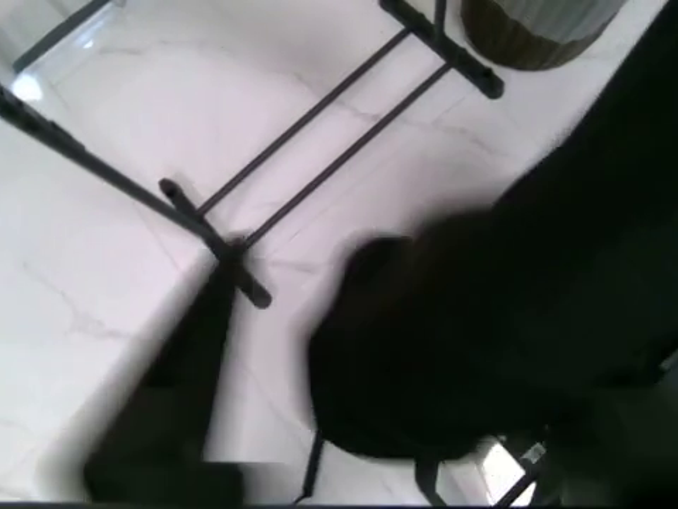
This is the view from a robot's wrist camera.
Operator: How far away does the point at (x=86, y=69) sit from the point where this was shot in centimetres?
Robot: 119.4
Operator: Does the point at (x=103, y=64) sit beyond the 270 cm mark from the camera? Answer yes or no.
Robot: no
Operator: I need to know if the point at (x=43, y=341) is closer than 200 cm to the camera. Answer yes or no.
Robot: yes
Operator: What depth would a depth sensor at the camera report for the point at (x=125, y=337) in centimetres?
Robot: 100.1
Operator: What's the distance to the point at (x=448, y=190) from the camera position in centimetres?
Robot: 101.2
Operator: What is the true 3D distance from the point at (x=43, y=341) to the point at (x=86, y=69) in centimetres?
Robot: 71.0
